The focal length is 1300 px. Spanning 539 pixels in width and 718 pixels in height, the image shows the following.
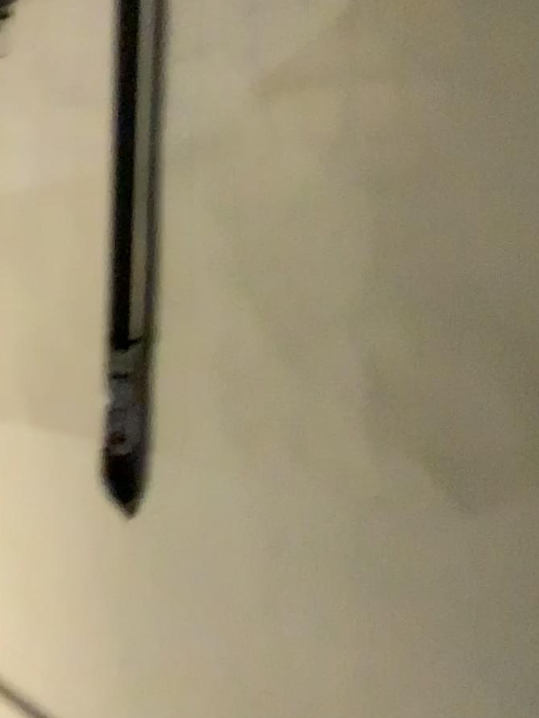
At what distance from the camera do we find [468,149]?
10.2ft

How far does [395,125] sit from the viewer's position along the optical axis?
335 centimetres

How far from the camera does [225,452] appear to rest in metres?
4.13

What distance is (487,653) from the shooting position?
309 cm

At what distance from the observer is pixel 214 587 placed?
4193mm

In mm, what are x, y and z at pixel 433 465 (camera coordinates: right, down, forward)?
(405, 263, 3256)

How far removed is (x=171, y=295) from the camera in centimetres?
446

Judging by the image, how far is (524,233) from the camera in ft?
9.74

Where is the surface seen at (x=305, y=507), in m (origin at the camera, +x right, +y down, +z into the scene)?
(0.10, 0.42, 3.74)

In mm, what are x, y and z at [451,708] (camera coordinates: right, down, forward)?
(439, 846, 3205)

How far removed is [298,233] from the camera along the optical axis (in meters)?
3.75

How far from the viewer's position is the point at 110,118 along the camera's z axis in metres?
4.85
